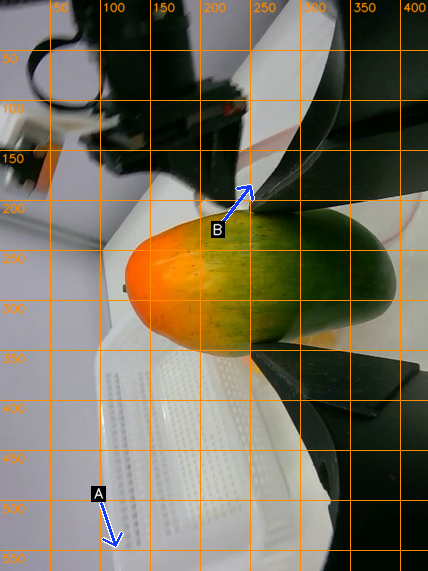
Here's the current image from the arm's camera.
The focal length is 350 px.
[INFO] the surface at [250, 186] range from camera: 56.4 centimeters
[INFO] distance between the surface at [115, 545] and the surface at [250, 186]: 54.4 centimeters
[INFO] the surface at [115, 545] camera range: 44.7 centimeters
